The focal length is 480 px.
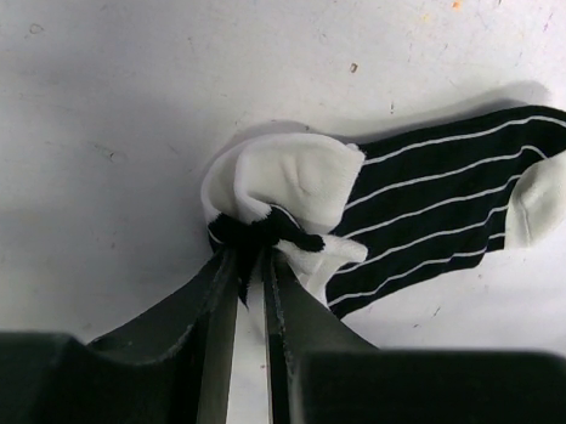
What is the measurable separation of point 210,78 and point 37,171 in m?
0.048

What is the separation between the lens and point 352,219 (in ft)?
0.558

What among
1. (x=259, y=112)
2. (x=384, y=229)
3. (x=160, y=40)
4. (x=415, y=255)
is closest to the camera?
(x=160, y=40)

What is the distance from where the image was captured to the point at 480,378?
0.033m

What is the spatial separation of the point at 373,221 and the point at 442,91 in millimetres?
54

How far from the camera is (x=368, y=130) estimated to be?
6.41 inches

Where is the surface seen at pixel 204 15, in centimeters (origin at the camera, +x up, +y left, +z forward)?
(4.7, 1.9, 11.1)

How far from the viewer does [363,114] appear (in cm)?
15.8

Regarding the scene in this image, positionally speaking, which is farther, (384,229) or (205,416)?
(384,229)

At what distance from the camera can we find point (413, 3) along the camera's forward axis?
0.474ft

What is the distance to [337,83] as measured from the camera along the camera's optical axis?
14.5cm

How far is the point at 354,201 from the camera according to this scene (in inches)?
6.54

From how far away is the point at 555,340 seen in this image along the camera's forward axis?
44.7cm

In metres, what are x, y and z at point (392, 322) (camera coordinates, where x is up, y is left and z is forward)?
(-0.057, -0.057, 0.248)

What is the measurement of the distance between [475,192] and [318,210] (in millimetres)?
88

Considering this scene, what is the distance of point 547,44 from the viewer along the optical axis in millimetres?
195

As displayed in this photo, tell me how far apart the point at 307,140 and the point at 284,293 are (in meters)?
0.057

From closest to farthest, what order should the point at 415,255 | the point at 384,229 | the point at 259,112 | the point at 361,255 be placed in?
1. the point at 259,112
2. the point at 361,255
3. the point at 384,229
4. the point at 415,255

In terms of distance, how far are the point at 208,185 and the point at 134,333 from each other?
6.4cm

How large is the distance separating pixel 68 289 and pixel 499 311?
287 millimetres

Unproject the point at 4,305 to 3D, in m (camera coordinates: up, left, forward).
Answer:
(-0.024, 0.073, 0.122)

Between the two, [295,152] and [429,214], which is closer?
[295,152]

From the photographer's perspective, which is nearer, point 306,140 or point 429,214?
point 306,140
